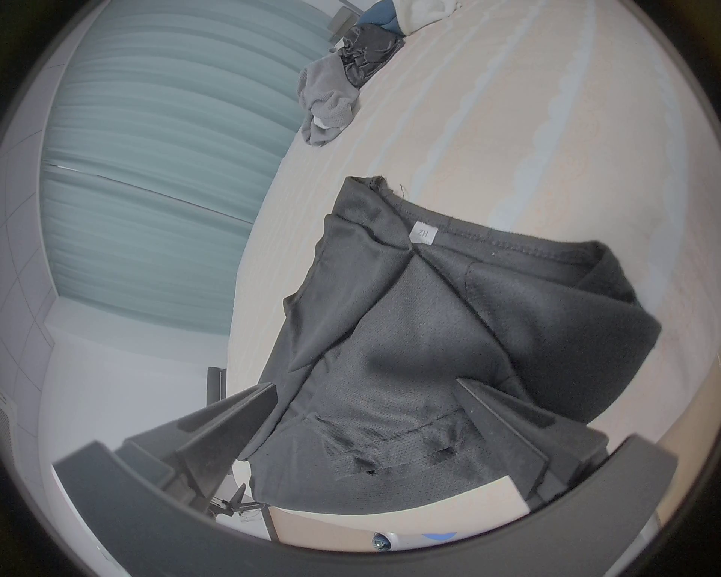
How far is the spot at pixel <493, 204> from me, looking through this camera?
about 93 millimetres

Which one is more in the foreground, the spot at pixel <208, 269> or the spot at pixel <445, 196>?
the spot at pixel <445, 196>

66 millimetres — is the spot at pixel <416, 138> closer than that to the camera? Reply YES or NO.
NO

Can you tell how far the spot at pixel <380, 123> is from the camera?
about 204 millimetres

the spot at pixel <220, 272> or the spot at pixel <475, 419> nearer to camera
the spot at pixel <475, 419>

